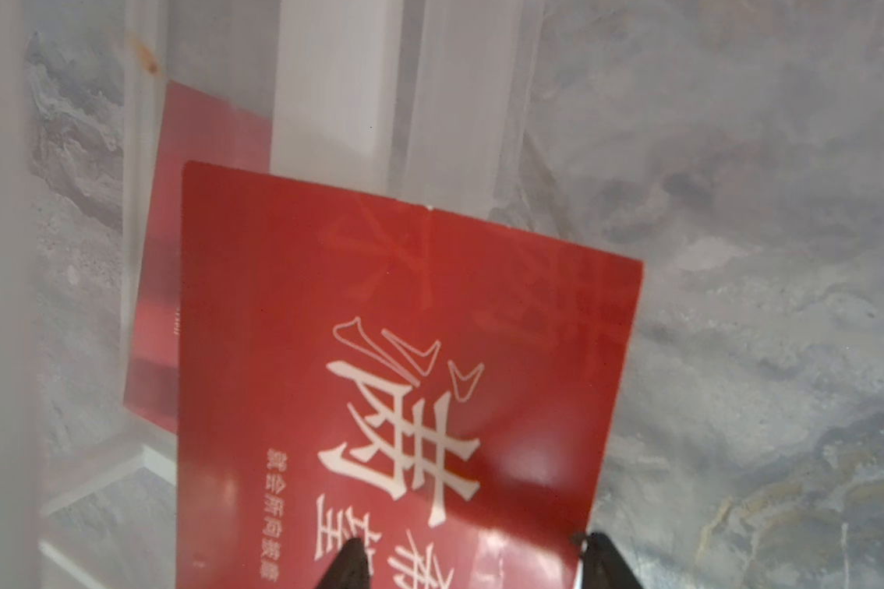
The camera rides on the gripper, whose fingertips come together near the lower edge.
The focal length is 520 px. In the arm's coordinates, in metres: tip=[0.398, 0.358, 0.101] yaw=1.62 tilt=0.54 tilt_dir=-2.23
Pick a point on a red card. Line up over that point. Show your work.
Red card: at (404, 342)
Going straight down, the gripper lands at: (496, 549)
Gap right in the image ≈ -0.018 m
Gap up in the image ≈ 0.037 m
Image right, in the arm's axes = (cos(yaw), sin(yaw)) = (cos(1.62), sin(1.62)) = (-0.049, 0.999)
Image up, in the arm's axes = (-sin(yaw), cos(yaw)) = (-0.999, -0.049)
Move = gap right × image right + gap up × image up = -0.018 × (-0.049, 0.999) + 0.037 × (-0.999, -0.049) = (-0.036, -0.020) m
Target = tip + move = (0.398, 0.358) + (-0.036, -0.020) = (0.362, 0.338) m
Distance to move = √((-0.036)² + (-0.020)²) = 0.041 m
Lined up before the move (within 0.02 m)? 0.041 ≥ 0.02, so no
